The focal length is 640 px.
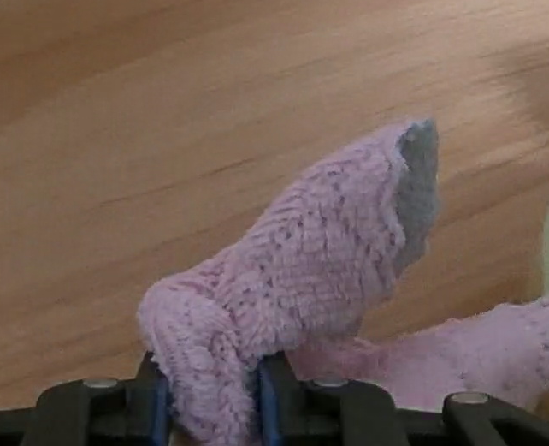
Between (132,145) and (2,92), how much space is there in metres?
0.068

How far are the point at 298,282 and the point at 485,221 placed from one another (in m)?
0.147

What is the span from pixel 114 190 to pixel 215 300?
13.2 cm

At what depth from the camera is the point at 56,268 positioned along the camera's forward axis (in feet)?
0.760

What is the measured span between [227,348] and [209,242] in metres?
0.118

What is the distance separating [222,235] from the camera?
0.244 meters

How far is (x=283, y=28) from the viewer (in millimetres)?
294

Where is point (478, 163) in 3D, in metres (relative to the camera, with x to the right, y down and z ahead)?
(0.087, -0.025, 0.268)

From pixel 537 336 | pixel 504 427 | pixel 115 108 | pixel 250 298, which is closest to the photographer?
pixel 504 427

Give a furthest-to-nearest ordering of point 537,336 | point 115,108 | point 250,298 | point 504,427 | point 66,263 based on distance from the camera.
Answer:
1. point 115,108
2. point 66,263
3. point 537,336
4. point 250,298
5. point 504,427

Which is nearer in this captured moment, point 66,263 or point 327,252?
point 327,252

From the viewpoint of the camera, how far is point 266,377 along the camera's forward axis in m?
0.120

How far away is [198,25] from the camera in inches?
11.47

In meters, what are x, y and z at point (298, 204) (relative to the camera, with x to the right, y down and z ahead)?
(0.005, -0.004, 0.139)

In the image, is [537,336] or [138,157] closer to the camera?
[537,336]

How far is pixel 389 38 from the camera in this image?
0.974 ft

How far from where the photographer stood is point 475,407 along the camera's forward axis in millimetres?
96

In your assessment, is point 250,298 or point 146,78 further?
point 146,78

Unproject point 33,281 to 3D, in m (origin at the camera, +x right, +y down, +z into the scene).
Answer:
(-0.088, 0.022, 0.229)

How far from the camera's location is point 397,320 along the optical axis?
23.4 cm

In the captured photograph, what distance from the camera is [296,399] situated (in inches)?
4.37

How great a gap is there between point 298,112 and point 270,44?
0.040 m

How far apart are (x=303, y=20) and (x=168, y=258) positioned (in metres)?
0.135
